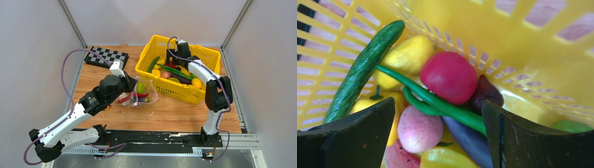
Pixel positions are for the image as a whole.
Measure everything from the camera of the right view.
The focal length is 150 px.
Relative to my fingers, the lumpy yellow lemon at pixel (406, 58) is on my left.
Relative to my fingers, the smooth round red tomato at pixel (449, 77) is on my right.
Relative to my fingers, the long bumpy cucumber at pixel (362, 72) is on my left.
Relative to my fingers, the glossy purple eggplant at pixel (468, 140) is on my right.
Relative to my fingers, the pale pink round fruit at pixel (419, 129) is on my left.
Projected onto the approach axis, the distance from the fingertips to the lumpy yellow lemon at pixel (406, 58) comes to 9cm.
